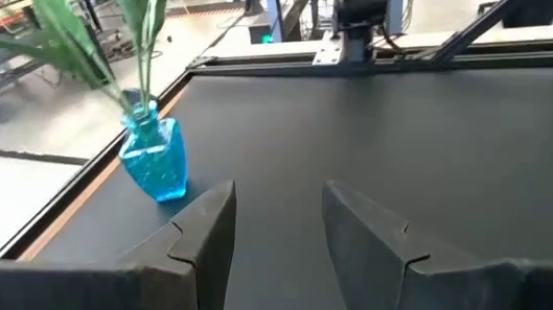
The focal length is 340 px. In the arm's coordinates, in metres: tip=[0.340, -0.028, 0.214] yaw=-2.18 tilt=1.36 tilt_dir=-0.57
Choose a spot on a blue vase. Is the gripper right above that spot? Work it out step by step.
Blue vase: at (156, 162)
Going straight down, the gripper lands: below the image
Error right in the image ≈ -0.156 m
Error up in the image ≈ 0.247 m
Image right, in the arm's axes = (cos(yaw), sin(yaw)) = (cos(-2.18), sin(-2.18)) = (-0.572, -0.820)
Image up, in the arm's axes = (-sin(yaw), cos(yaw)) = (0.820, -0.572)
Move = error right * image right + error up * image up = -0.156 * (-0.572, -0.820) + 0.247 * (0.820, -0.572) = (0.292, -0.013) m
Target = tip + move = (0.340, -0.028) + (0.292, -0.013) = (0.632, -0.041) m
Distance to move = sqrt(0.292^2 + (-0.013)^2) = 0.292 m
Lined up (within 0.02 m)? 0.292 >= 0.02, so no
